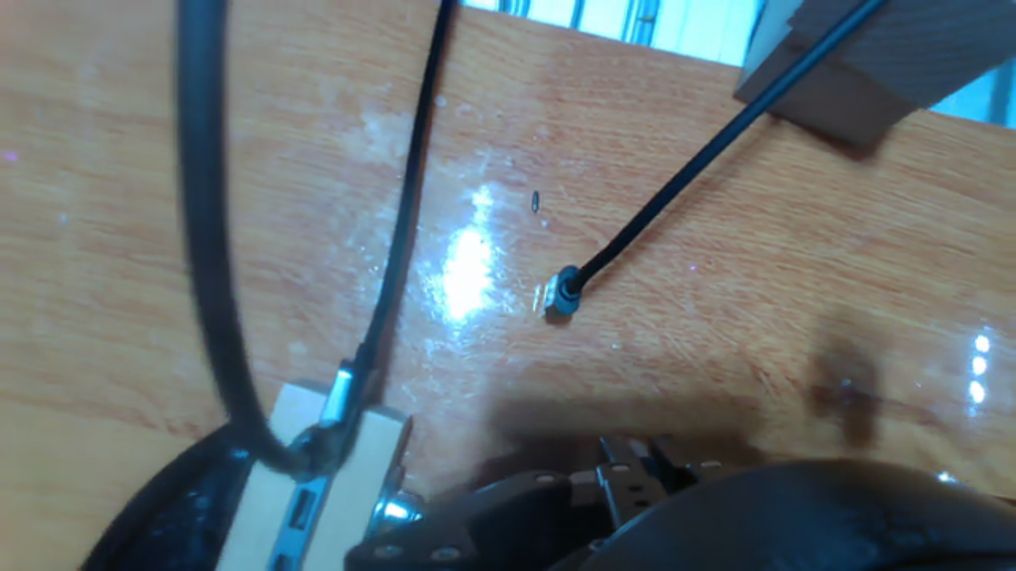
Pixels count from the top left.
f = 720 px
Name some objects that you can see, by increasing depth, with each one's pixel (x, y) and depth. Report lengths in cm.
1. wooden block: [913, 54], 21.9 cm
2. black cable connector: [561, 302], 27.1 cm

